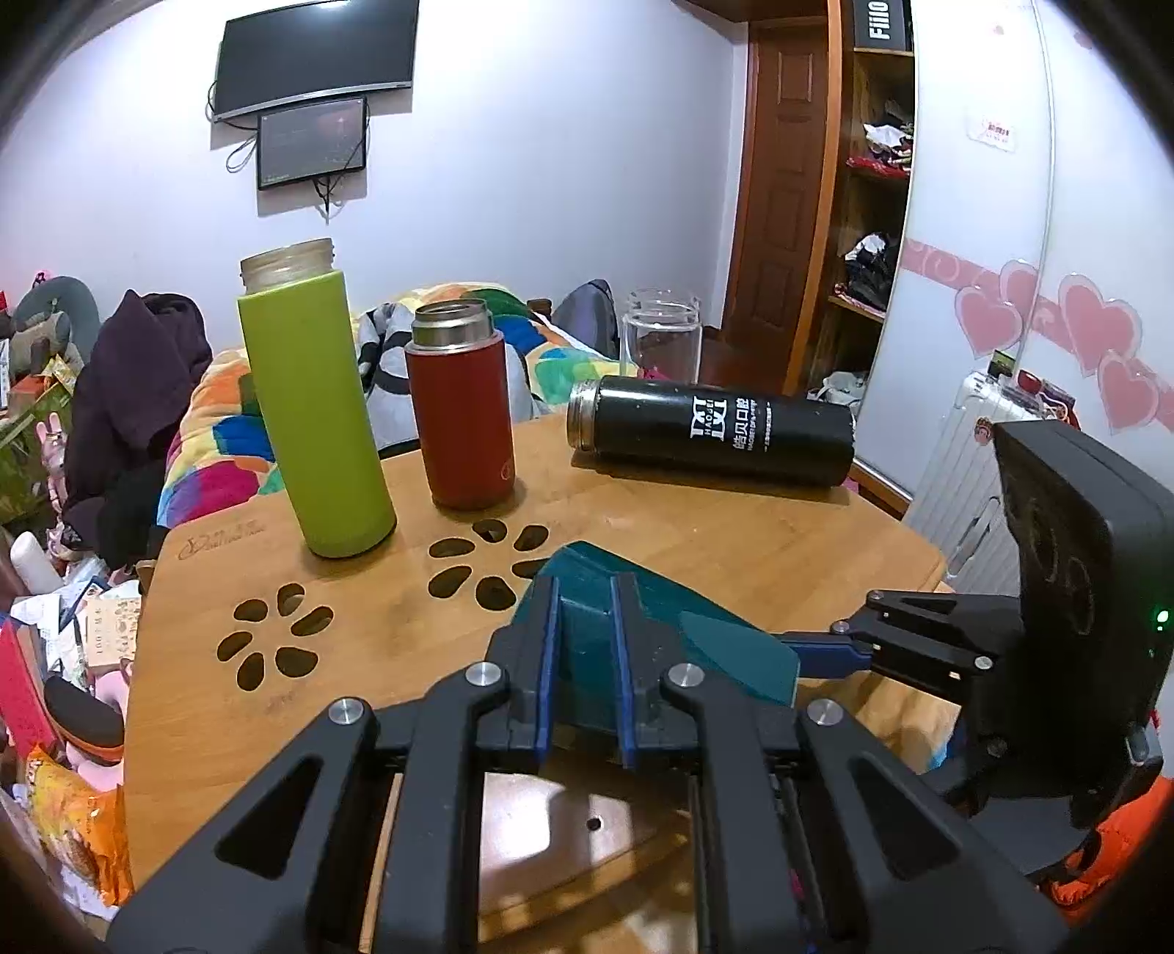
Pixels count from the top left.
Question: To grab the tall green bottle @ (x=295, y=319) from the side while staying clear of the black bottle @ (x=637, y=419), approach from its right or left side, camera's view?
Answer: left

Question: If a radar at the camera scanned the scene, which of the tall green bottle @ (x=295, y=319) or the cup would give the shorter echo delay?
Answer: the tall green bottle

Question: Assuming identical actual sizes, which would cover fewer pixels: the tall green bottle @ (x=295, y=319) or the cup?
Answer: the cup

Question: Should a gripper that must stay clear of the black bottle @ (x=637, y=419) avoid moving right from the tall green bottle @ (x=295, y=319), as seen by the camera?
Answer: yes

